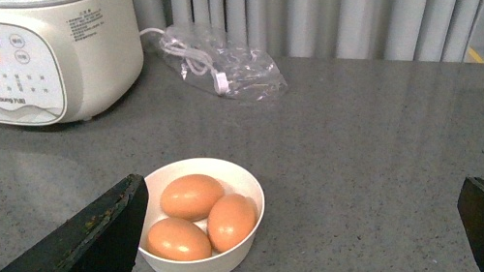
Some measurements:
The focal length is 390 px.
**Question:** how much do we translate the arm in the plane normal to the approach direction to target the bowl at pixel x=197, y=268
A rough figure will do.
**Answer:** Left: 2 in, then down: 7 in

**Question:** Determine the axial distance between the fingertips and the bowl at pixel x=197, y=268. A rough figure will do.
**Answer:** 4 in

